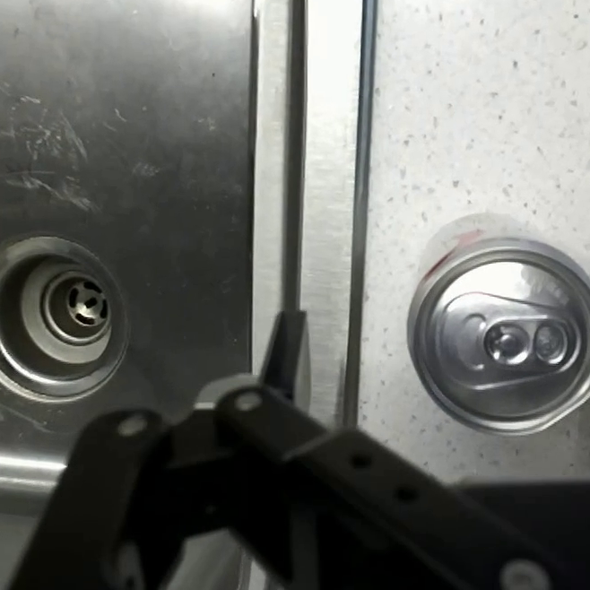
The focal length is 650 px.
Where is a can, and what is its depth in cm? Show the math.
Position in the image: (505, 313)
Opposite edges: (484, 430), (532, 239)
Size in the image = √((532 - 484)² + (430 - 239)²) = 197 px
True size ≈ 5.6 cm
Depth = focal length × true size / size in the image = 650 × 5.6 / 197 = 18.5 cm
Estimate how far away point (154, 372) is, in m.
0.450
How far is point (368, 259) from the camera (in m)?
0.288
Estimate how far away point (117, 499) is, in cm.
8.9
